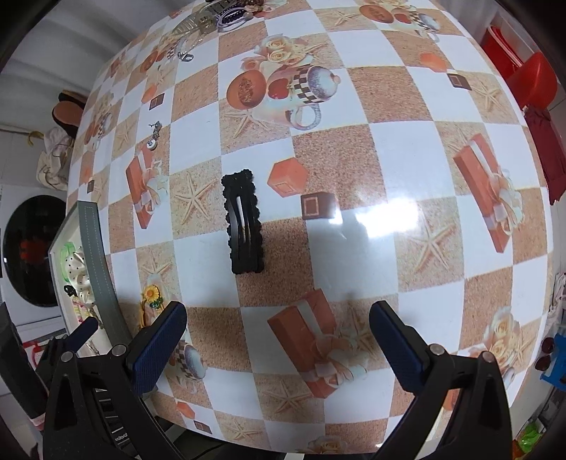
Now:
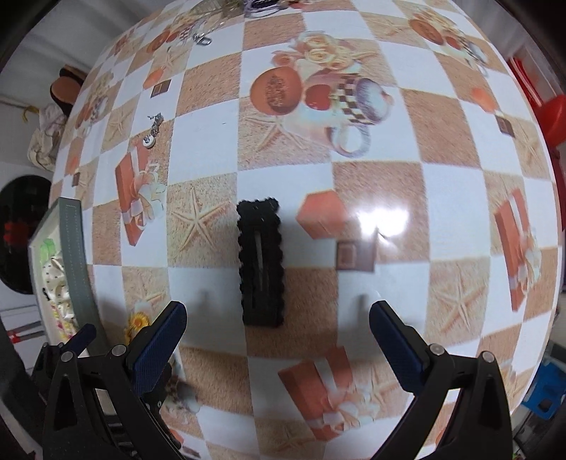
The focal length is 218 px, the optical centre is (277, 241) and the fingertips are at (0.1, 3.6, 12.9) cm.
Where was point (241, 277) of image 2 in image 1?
[229, 235]
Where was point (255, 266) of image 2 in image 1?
[239, 224]
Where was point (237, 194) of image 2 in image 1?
[222, 172]
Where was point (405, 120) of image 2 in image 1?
[352, 92]
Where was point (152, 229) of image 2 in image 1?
[159, 212]
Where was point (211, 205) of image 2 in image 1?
[203, 184]
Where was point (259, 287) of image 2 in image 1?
[243, 240]
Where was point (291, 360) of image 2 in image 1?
[277, 307]
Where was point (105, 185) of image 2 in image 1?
[118, 185]
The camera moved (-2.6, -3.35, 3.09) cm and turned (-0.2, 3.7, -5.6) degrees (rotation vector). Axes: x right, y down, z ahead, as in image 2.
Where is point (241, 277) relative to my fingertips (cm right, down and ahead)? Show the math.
In image 1: (229, 235)
Lens distortion: small
Corrected for the turn = (229, 235) rotated by (0.2, -3.7, 5.6) degrees = (215, 229)
Disparity in y = 229 - 277 = -48 px
Pixels from centre = 229 - 241 = -12 px
Depth = (focal length * move down - pixels from centre * move ahead) / disparity = (218 * (-3.35) - (-12) * 3.09) / (-48) = (-730.3 - (-37.08)) / (-48) = -693.22 / (-48) = 14.4 cm
Right of the camera = (x - centre x) * depth / focal length = (241 - 277) * 14.4 / 218 = -2.4 cm
Down from the camera = (y - centre y) * depth / focal length = (277 - 241) * 14.4 / 218 = 2.4 cm
Offset = (right, down, depth) - fingertips = (-2.4, 2.4, 14.4) - (0.1, 3.6, 12.9) = (-2.5, -1.2, 1.5) cm
Would closing now pinch that exact spot? no
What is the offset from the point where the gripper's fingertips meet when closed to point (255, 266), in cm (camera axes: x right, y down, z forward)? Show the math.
In image 1: (239, 224)
Lens distortion: small
Corrected for the turn = (239, 224) rotated by (0.2, -3.7, 5.6) degrees = (226, 219)
Disparity in y = 219 - 266 = -47 px
Pixels from centre = 219 - 241 = -22 px
Depth = (focal length * move down - pixels from centre * move ahead) / disparity = (218 * (-3.35) - (-22) * 3.09) / (-47) = (-730.3 - (-67.98)) / (-47) = -662.32 / (-47) = 14.1 cm
Right of the camera = (x - centre x) * depth / focal length = (255 - 277) * 14.1 / 218 = -1.4 cm
Down from the camera = (y - centre y) * depth / focal length = (266 - 241) * 14.1 / 218 = 1.6 cm
Offset = (right, down, depth) - fingertips = (-1.4, 1.6, 14.1) - (0.1, 3.6, 12.9) = (-1.5, -2.0, 1.2) cm
Would closing now pinch that exact spot? no
